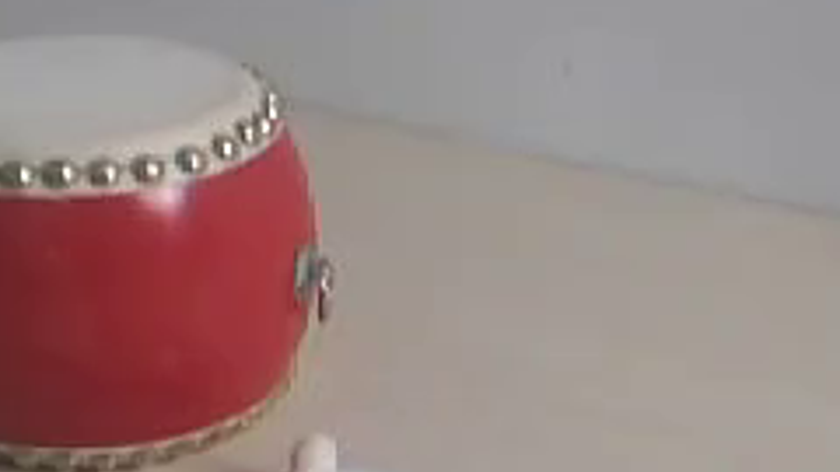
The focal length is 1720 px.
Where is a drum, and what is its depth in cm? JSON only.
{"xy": [92, 267], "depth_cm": 48.6}
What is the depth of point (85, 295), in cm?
48.9
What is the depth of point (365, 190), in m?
0.735
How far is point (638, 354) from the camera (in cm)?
60.9
